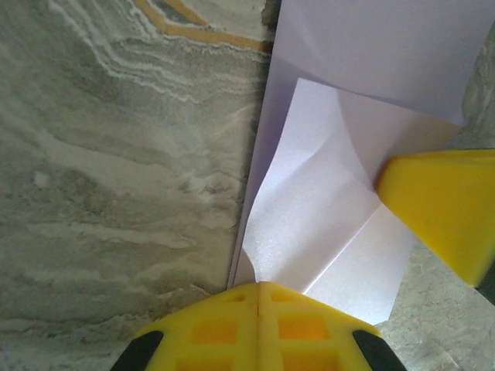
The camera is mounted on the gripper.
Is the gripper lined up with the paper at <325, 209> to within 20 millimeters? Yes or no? no
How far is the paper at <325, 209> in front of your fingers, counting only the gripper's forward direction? approx. 0.014 meters
